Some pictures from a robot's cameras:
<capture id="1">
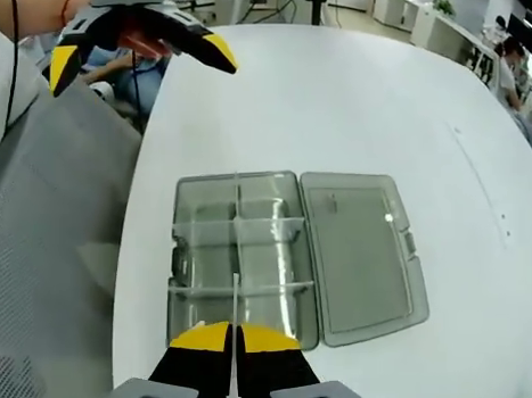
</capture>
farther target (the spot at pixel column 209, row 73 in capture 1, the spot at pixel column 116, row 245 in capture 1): the spot at pixel column 209, row 73 in capture 1
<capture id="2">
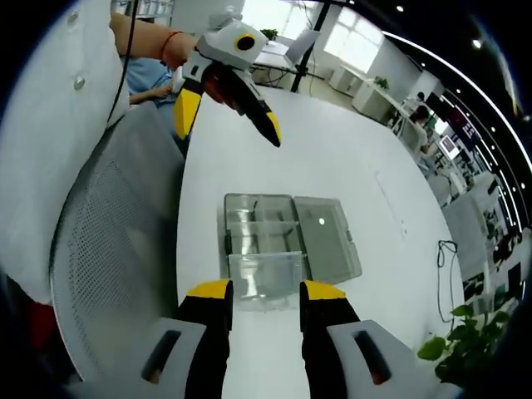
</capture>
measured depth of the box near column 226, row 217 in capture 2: 25.2 centimeters
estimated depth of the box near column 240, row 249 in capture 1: 23.4 centimeters
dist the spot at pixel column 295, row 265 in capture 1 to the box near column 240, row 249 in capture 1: 5.7 centimeters
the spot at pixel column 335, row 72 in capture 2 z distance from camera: 337.0 centimeters
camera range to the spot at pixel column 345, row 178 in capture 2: 45.3 centimeters
